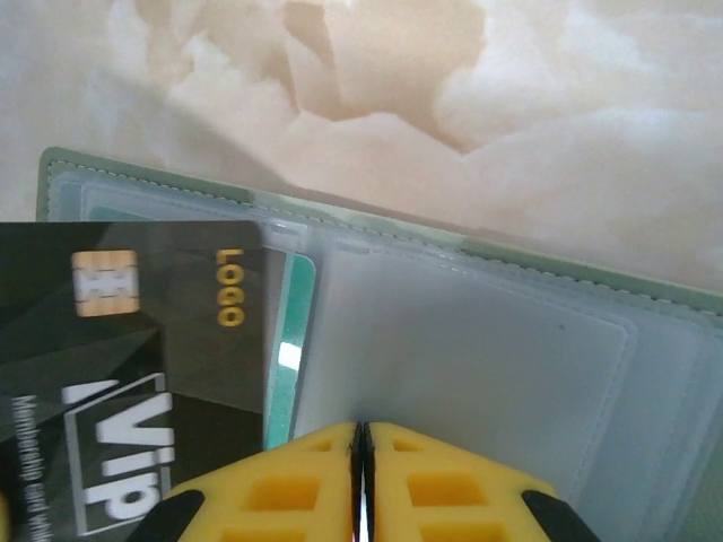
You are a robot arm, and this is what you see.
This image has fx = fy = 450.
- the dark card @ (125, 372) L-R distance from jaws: 1.7 in to the left.
